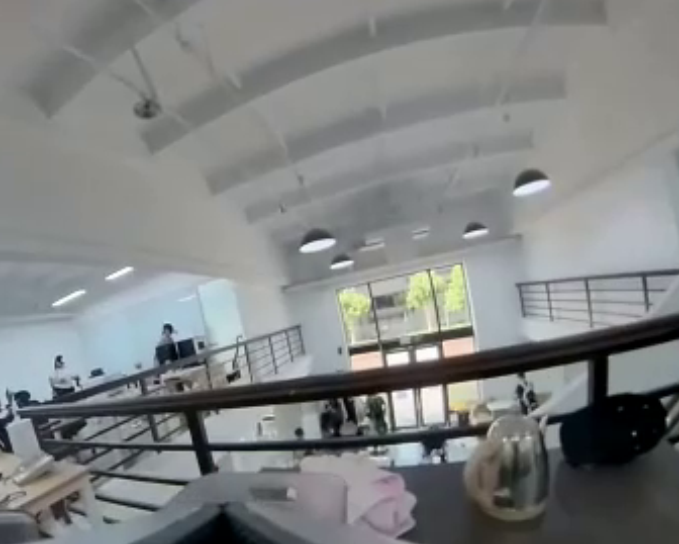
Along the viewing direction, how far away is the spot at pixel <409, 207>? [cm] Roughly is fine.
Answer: 680 centimetres
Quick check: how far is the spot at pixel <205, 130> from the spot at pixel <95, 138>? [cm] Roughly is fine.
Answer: 137 centimetres
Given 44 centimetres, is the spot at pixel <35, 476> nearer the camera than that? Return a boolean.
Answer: false
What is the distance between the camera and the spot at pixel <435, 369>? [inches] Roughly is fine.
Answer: 36 inches
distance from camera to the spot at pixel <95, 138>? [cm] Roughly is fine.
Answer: 246 centimetres
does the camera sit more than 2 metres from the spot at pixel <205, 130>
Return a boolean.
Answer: true
